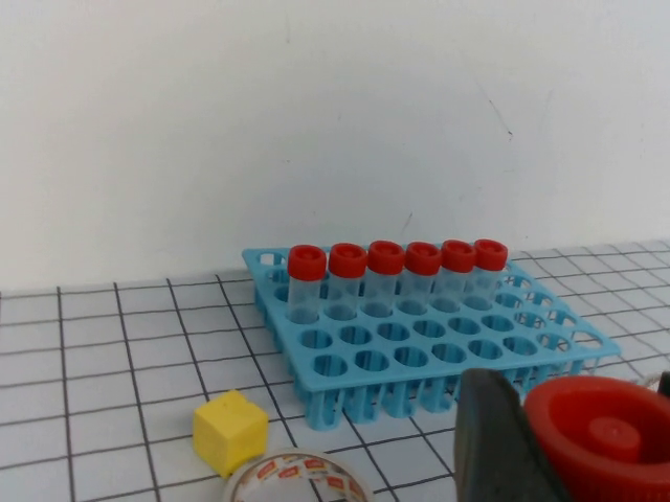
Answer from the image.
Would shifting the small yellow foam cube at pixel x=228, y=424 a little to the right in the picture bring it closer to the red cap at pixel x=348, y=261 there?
yes
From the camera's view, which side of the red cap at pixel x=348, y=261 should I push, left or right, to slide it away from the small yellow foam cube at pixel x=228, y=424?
left
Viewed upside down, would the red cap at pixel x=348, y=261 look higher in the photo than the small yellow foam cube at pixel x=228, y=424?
no
